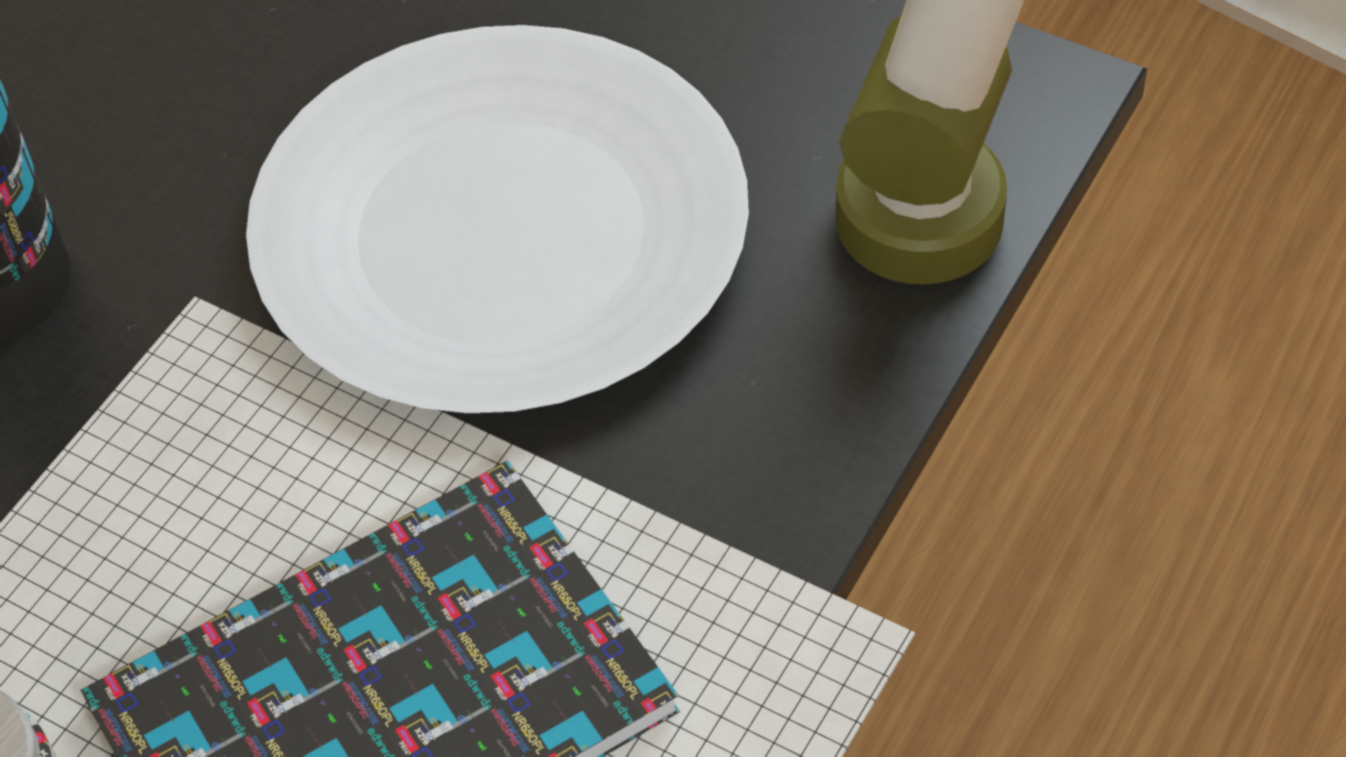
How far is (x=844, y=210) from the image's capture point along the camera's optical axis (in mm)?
1275

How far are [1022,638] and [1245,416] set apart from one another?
0.280 m

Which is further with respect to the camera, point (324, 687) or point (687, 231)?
point (687, 231)

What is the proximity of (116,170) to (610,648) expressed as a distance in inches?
16.78

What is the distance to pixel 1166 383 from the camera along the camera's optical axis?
198.9cm

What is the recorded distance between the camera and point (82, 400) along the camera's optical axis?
4.142 feet

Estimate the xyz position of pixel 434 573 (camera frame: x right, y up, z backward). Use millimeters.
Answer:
(-114, -94, -1169)

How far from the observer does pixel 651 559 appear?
1188 mm

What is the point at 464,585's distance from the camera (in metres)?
1.165

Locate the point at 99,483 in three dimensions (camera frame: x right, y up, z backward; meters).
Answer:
(-0.288, -0.053, -1.228)

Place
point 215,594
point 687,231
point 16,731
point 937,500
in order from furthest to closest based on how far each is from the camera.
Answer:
point 937,500, point 687,231, point 215,594, point 16,731

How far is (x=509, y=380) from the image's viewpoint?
124.0 cm

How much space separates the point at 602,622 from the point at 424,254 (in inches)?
10.19

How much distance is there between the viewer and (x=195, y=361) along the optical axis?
1.271 meters

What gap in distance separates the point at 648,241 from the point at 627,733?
29.5 cm

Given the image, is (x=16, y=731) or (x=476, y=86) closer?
(x=16, y=731)

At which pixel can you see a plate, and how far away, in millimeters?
(497, 219), 1317 millimeters

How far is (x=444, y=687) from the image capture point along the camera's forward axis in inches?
44.60
